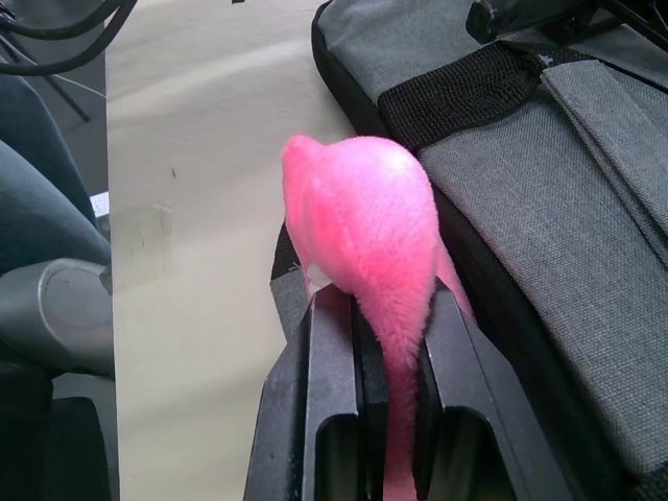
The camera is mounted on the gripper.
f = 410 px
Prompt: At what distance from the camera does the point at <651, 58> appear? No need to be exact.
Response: The depth is 15 centimeters.

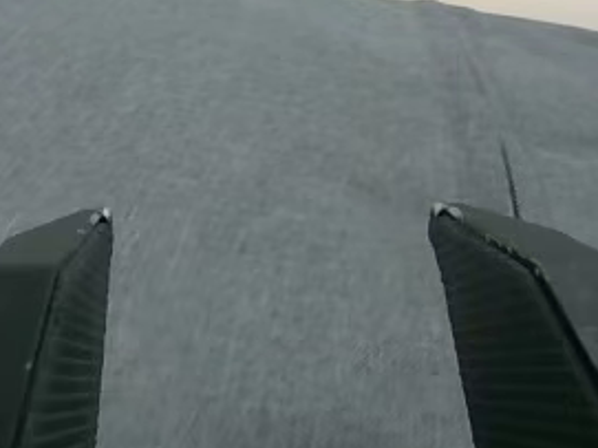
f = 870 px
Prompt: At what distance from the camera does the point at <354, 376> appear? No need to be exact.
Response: The depth is 15 centimeters.

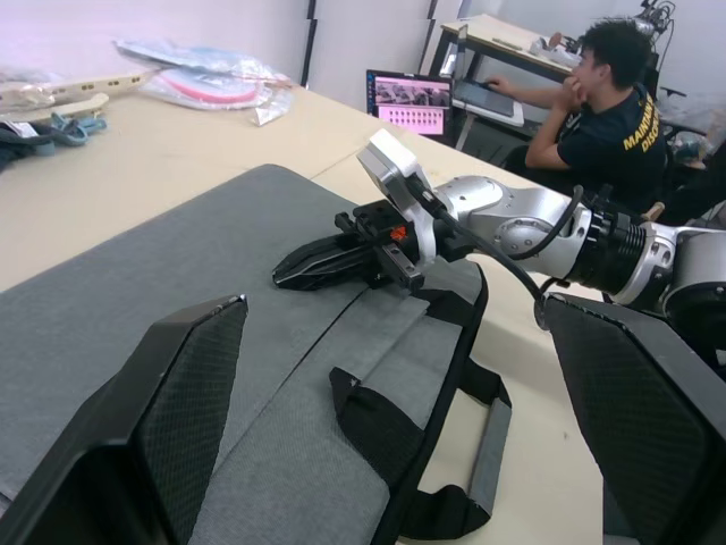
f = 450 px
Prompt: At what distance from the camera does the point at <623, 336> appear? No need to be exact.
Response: The depth is 7 centimeters.

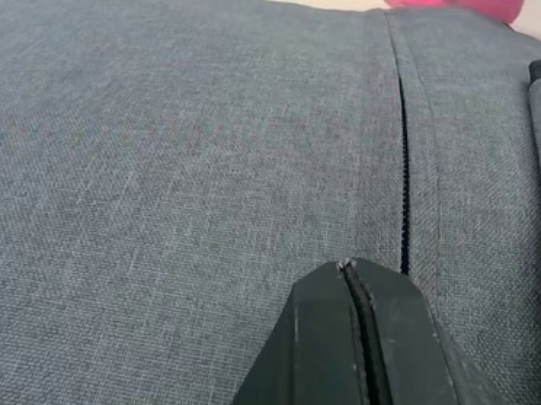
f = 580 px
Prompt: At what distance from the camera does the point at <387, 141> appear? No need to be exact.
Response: The depth is 14 centimeters.

